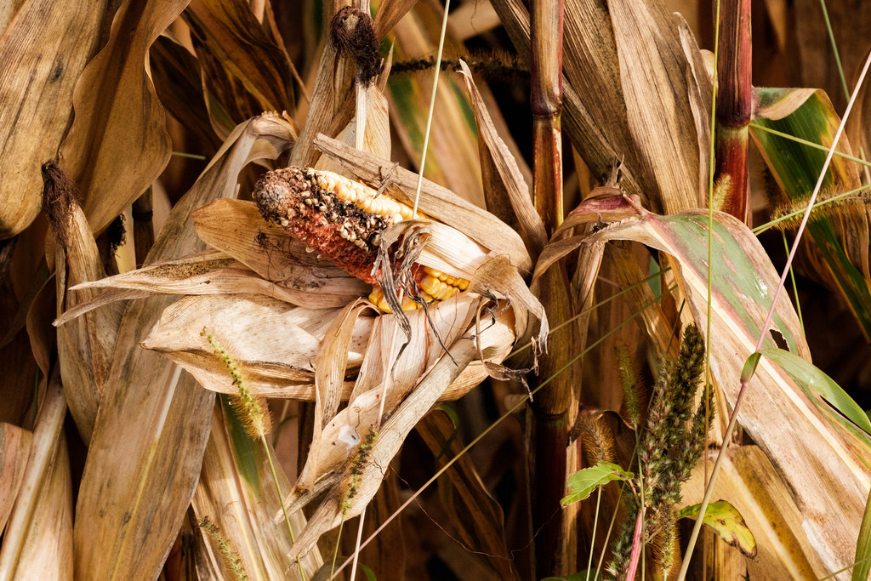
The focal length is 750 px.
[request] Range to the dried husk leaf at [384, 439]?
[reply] Approximately 53.1 cm.
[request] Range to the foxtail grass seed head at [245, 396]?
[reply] Approximately 52.3 cm.
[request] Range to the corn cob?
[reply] Approximately 52.5 cm.
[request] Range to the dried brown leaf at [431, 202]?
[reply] Approximately 56.8 cm.
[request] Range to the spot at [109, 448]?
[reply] Approximately 64.6 cm.
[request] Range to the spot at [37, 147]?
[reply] Approximately 65.8 cm.
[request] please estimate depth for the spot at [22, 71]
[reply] Roughly 65.0 cm from the viewpoint.
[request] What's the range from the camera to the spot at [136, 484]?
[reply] I'd estimate 64.2 cm.
